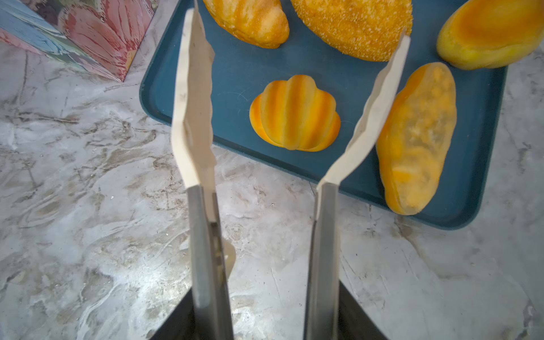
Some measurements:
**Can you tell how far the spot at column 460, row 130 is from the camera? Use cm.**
20.9 cm.

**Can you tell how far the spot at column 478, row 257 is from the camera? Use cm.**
19.4 cm.

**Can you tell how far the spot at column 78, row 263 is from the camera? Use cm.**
20.7 cm.

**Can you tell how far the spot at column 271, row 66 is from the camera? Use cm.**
22.5 cm.

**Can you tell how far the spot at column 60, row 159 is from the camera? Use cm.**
22.5 cm.

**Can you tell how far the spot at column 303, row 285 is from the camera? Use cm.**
19.6 cm.

